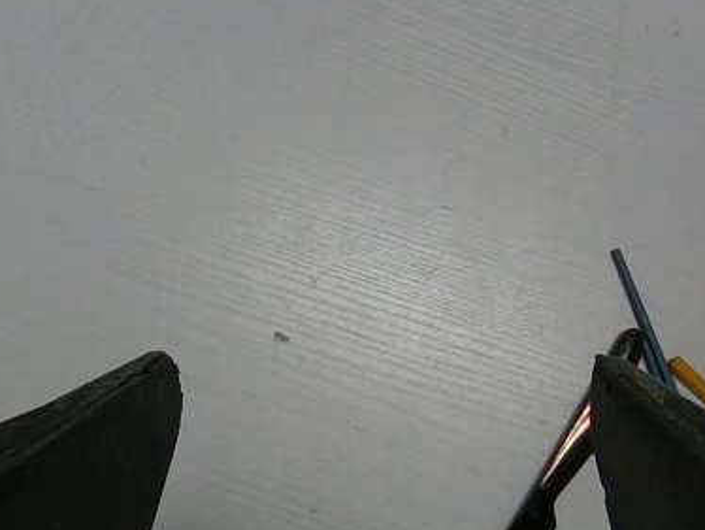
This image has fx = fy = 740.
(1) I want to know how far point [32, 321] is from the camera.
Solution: 34.2 centimeters
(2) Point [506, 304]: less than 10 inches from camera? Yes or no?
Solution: No
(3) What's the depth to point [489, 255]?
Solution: 36.4 centimeters
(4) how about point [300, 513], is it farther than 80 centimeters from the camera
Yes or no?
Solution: No
